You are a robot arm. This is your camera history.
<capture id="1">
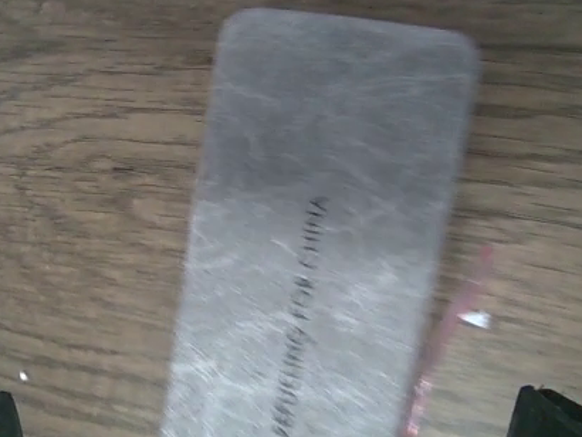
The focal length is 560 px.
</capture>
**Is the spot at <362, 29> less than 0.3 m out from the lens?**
Yes.

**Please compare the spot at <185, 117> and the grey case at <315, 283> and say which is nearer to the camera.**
grey case at <315, 283>

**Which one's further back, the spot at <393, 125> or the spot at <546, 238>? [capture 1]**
spot at <546, 238>

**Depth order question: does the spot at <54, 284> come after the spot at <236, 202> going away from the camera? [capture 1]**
Yes.

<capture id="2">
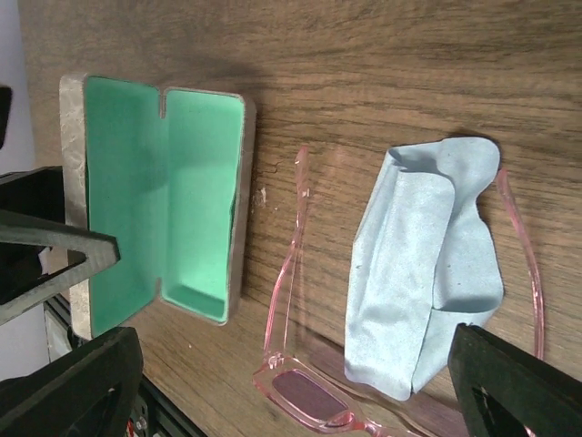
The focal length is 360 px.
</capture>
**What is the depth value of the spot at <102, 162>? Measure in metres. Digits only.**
0.205

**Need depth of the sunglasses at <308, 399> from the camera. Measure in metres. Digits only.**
0.215

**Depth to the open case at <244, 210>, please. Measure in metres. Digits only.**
0.250

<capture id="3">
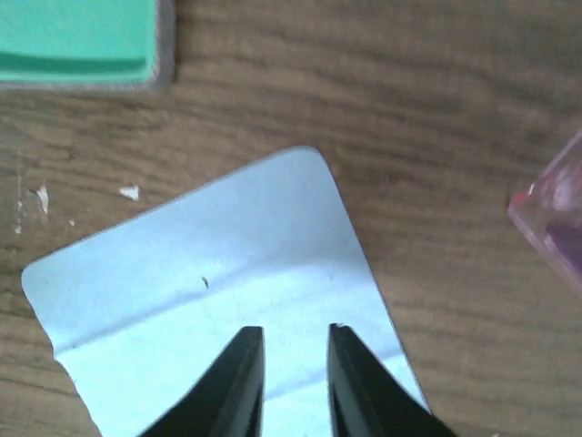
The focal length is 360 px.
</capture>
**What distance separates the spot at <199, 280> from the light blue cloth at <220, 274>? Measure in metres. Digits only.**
0.009

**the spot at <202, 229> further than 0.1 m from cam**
Yes.

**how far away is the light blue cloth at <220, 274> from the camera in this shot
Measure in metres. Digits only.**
0.139

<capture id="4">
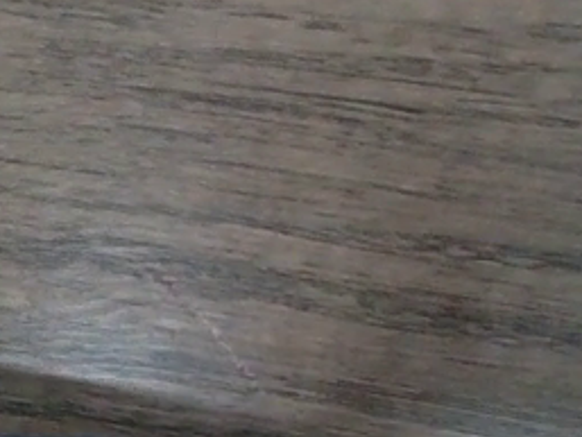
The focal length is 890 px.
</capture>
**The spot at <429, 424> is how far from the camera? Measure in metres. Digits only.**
0.118

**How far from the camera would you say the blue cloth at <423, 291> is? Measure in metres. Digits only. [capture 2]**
0.180

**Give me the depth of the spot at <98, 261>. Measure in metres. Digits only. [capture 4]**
0.118

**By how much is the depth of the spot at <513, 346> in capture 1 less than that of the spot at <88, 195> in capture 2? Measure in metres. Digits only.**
0.028

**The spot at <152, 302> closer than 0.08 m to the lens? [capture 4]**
No.

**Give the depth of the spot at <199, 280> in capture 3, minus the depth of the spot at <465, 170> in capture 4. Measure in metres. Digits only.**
0.027

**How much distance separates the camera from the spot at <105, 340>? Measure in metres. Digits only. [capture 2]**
0.083

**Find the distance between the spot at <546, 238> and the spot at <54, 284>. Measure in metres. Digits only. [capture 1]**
0.166

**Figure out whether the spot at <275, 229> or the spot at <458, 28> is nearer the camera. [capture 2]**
spot at <458, 28>

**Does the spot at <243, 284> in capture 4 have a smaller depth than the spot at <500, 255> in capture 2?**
Yes.

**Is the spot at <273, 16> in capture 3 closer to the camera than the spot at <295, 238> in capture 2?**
Yes.

